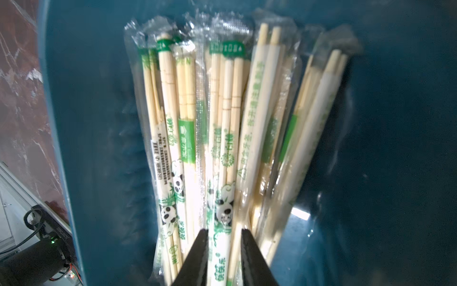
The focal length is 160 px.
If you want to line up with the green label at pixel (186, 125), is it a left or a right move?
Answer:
Left.
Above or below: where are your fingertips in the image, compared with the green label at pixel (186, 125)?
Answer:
Below.
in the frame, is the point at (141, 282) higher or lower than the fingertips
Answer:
Lower.
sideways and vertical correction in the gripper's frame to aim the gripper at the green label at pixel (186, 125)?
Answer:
Left 2.4 centimeters and up 5.3 centimeters.
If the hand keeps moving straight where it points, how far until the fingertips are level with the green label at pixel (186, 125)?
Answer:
3.1 centimeters.
